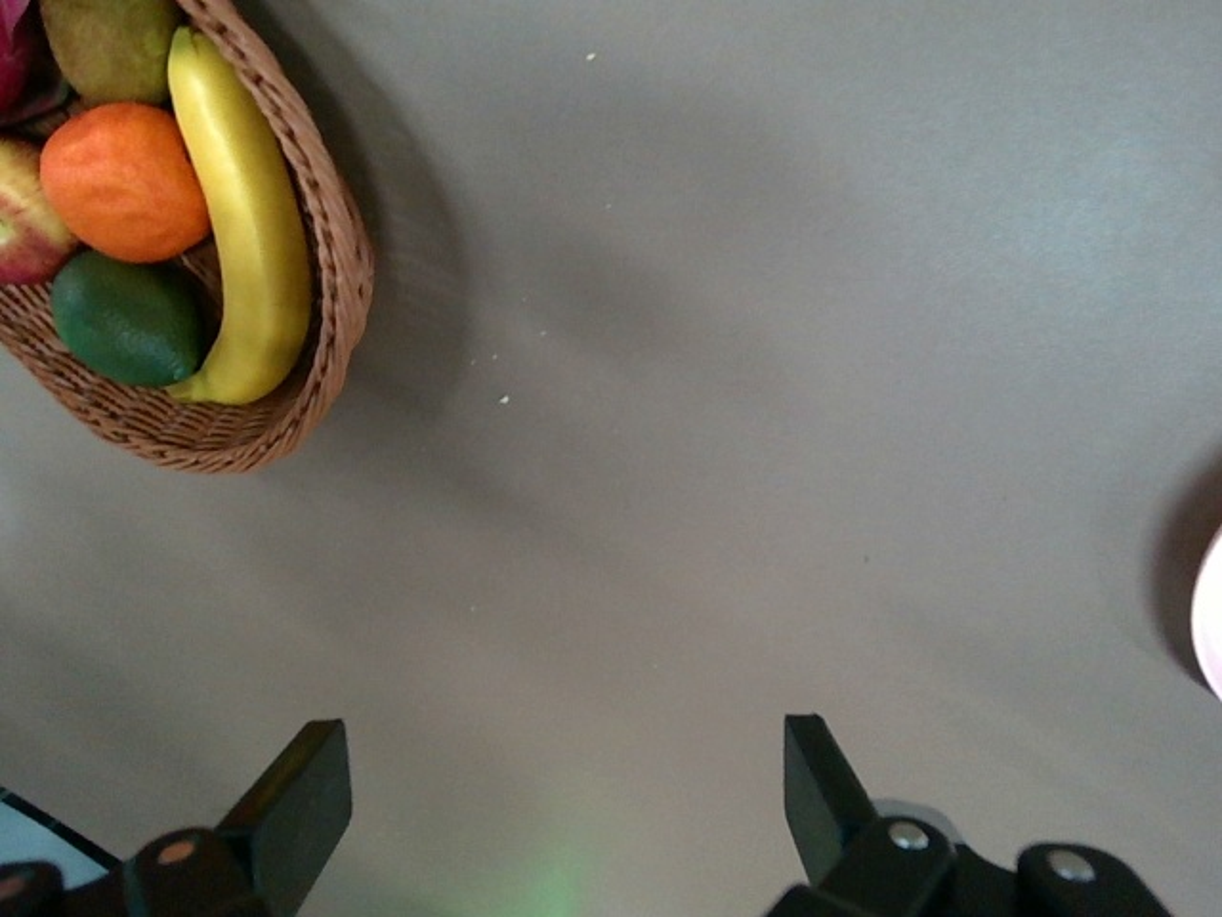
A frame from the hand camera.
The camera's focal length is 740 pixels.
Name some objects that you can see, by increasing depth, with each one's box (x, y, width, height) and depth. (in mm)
- green pear: [40, 0, 143, 105]; 338 mm
- orange fruit: [40, 101, 170, 163]; 339 mm
- yellow banana: [168, 27, 143, 378]; 350 mm
- green avocado: [52, 250, 156, 138]; 380 mm
- brown wicker basket: [0, 0, 372, 472]; 420 mm

